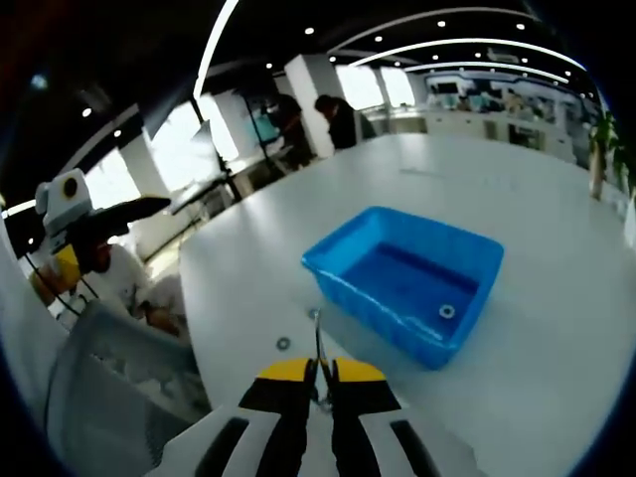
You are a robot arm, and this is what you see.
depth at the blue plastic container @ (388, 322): 15.2 cm
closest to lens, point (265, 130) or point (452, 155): Point (452, 155)
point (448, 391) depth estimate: 11.5 cm
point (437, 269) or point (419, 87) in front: Point (437, 269)
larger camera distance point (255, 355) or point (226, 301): Point (226, 301)
